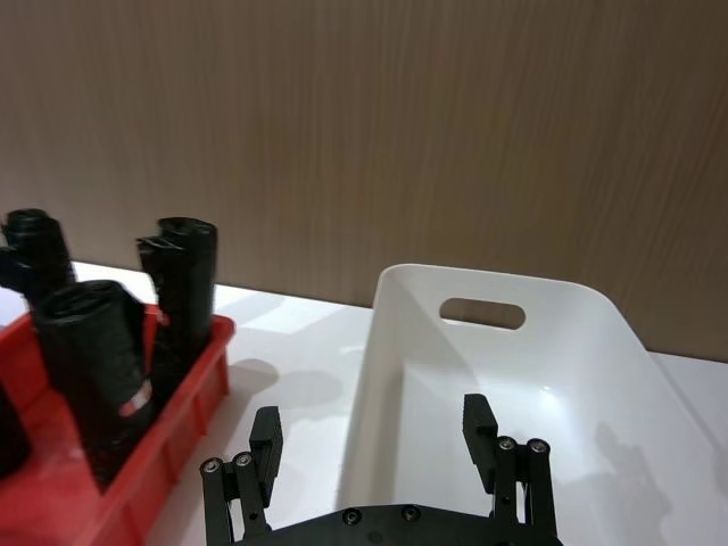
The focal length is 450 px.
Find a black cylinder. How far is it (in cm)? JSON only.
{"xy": [89, 323], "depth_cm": 23.2}
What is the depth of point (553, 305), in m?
0.40
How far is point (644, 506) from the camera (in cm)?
28.8
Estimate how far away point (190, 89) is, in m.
0.47
